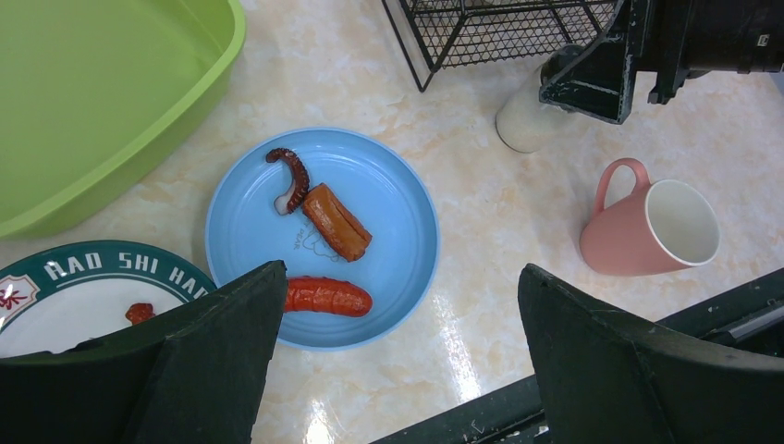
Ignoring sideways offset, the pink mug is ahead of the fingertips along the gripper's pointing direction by 5.1 inches.
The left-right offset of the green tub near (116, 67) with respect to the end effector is 10.2 inches to the left.
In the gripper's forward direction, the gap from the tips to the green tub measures 10.2 inches.
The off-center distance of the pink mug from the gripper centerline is 8.5 inches to the right.
